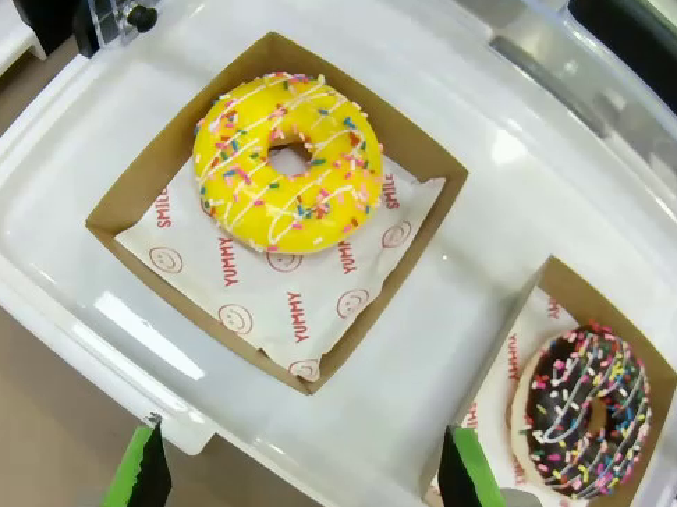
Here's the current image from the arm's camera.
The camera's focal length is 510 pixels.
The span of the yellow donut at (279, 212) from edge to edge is 8.9 cm.
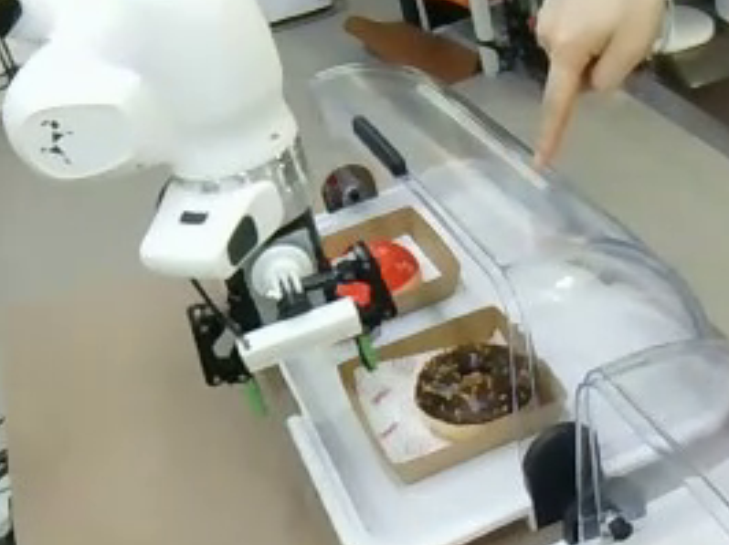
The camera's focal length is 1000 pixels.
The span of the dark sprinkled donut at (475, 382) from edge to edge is 8.8 cm.
